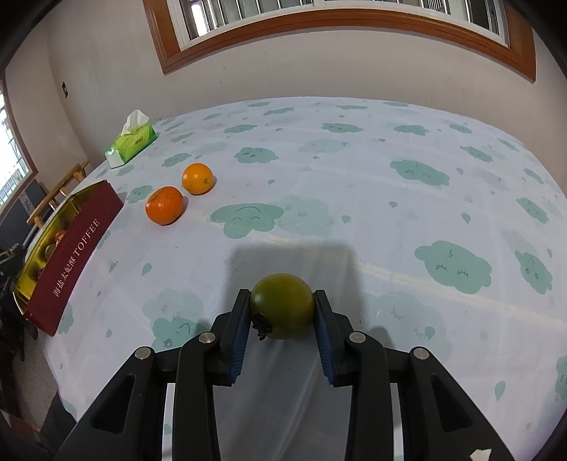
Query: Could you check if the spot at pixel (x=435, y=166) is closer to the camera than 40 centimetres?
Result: Yes
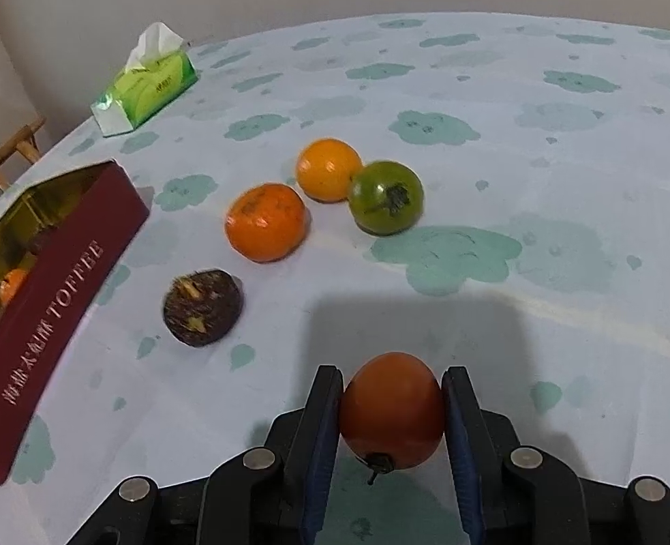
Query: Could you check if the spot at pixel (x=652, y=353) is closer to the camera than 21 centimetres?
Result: Yes
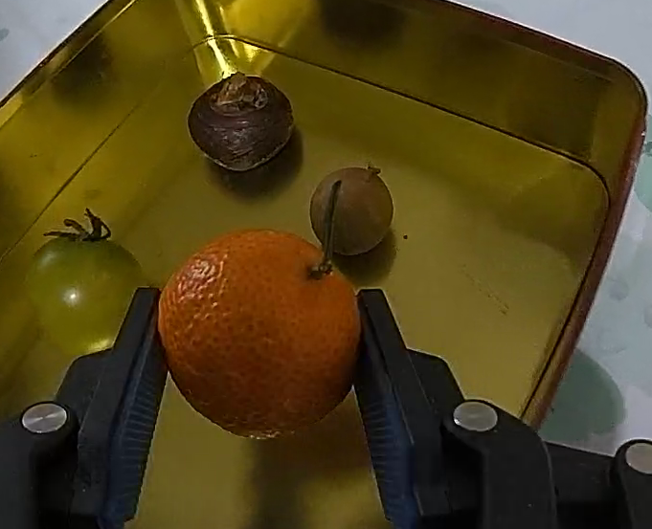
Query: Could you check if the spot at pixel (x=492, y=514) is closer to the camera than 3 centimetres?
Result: No
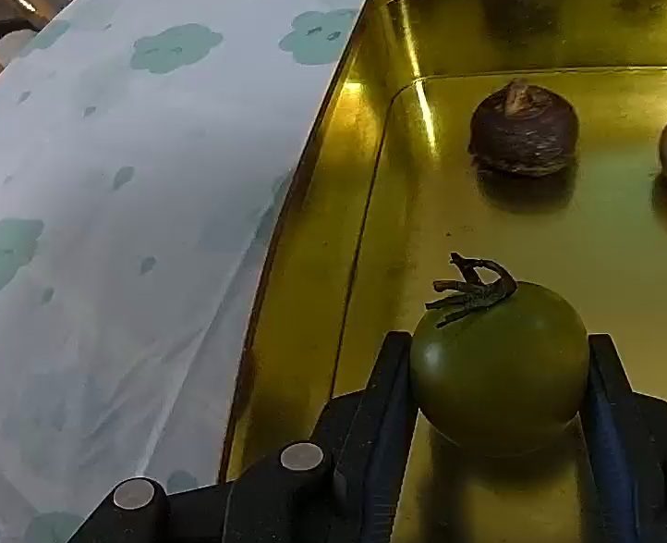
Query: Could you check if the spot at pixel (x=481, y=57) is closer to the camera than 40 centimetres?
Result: Yes
